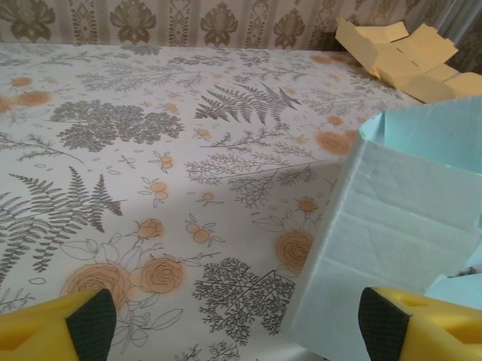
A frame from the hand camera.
Is the gripper's aim off the paper box near x=401, y=226 by no more than 0.03 meters? Format: JSON
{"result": false}
What is the forward (approach-axis) distance from the jaw tips to the paper box near x=401, y=226 (m)? Format: JSON
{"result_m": 0.019}
